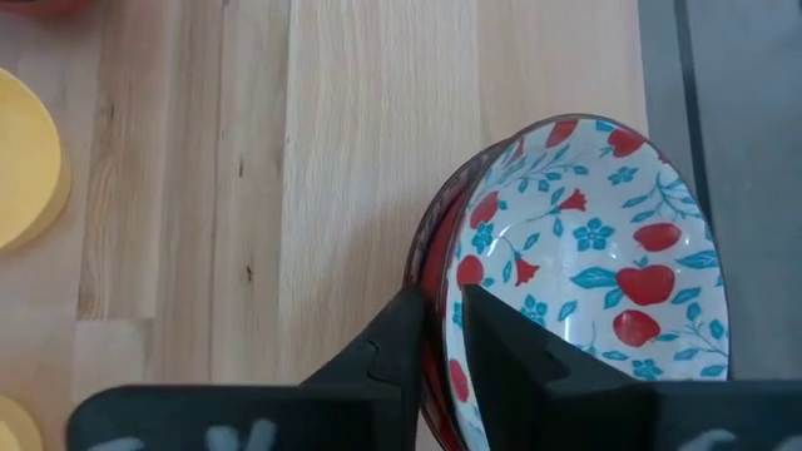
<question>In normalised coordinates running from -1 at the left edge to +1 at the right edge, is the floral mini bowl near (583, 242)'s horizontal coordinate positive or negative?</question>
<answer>positive</answer>
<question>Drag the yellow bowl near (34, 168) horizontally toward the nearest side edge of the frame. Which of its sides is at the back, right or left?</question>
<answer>right</answer>
